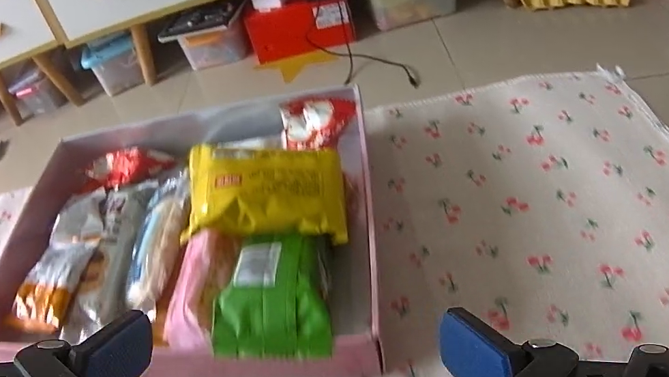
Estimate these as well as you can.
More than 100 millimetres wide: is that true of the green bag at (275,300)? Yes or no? No.
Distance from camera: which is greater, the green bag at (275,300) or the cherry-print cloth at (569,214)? The farther one is the cherry-print cloth.
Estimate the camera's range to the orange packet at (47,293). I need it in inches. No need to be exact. The camera is 11 inches from the orange packet at (47,293).
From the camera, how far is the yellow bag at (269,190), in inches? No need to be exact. Depth: 10 inches.
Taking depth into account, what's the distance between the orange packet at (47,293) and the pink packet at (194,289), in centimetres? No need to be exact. About 11 centimetres.
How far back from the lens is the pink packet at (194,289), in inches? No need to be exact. Approximately 10 inches.
